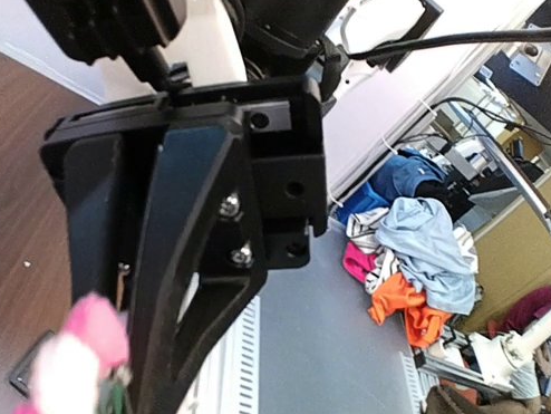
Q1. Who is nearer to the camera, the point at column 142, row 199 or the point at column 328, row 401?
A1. the point at column 142, row 199

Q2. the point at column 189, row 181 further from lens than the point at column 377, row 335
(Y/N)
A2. N

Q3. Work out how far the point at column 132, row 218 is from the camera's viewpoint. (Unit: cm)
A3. 10.5 cm

